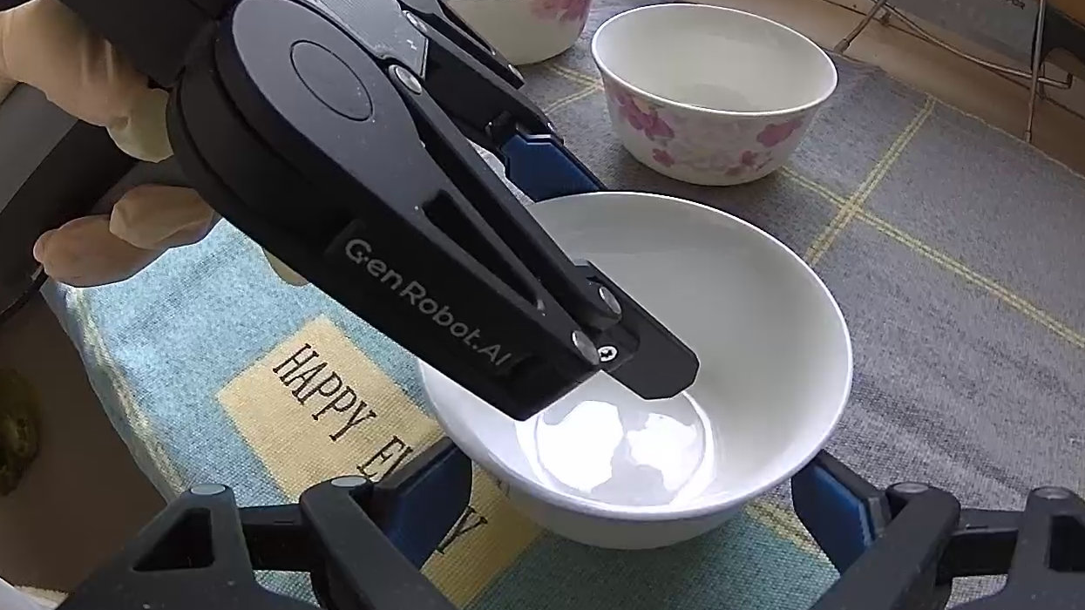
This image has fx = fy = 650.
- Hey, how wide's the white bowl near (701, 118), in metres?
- ~0.088 m
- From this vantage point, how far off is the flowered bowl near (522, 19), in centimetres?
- ~31.6 cm
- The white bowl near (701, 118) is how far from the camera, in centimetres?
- ~24.1 cm
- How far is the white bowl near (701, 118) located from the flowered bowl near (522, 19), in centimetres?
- ~13.7 cm
